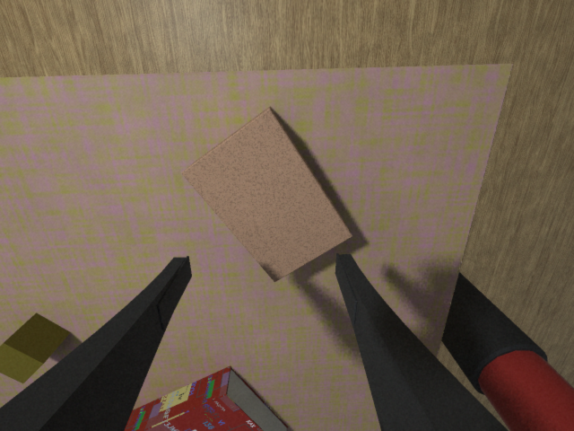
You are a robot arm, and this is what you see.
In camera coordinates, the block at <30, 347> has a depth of 0.263m.
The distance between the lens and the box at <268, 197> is 0.200m.
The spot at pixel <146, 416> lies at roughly 0.331m from the camera.
